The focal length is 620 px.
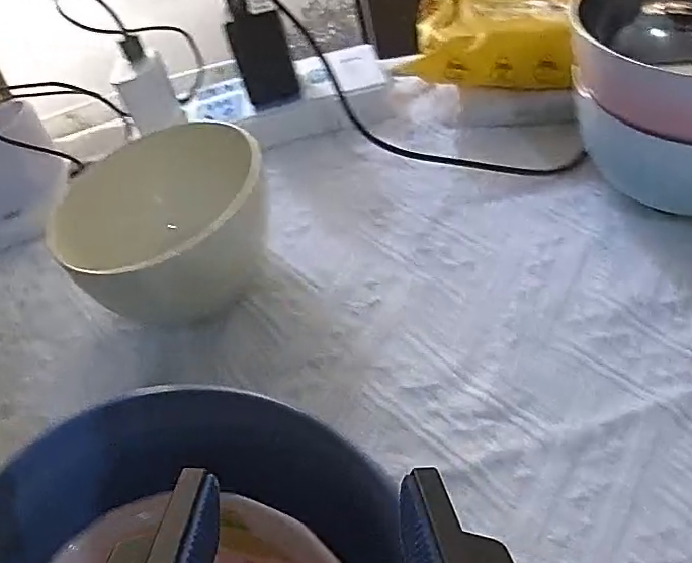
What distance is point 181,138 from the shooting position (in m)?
0.342

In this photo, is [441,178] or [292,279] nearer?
[292,279]

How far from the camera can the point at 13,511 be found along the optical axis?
178 mm

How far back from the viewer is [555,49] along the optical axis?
34.9cm

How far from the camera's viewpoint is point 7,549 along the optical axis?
17.4 cm

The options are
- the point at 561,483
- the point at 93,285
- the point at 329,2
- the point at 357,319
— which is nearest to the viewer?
the point at 561,483

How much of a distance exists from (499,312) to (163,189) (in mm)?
201

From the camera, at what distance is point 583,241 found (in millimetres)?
307

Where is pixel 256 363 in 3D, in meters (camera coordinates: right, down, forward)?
(-0.043, 0.039, 0.299)

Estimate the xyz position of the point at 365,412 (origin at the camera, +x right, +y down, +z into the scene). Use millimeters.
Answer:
(9, 57, 268)

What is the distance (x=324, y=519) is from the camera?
6.69 inches

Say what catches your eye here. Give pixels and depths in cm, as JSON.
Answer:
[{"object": "cream bowl", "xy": [156, 227], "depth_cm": 35.7}, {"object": "dark blue bowl", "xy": [166, 450], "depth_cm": 19.2}]

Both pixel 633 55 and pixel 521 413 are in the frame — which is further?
pixel 633 55

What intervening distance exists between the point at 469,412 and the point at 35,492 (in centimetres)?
17.5

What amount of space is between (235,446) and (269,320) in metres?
0.133

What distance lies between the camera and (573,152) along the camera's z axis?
13.93 inches

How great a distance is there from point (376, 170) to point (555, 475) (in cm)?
21.8

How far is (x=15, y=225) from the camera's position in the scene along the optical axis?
0.411 metres
